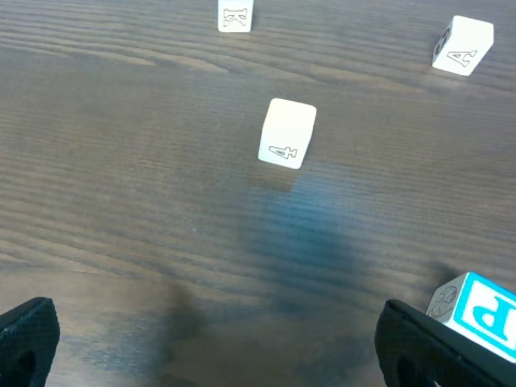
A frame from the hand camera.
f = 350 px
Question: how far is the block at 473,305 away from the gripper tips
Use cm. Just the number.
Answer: 13.5

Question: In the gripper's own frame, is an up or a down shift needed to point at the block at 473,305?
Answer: down

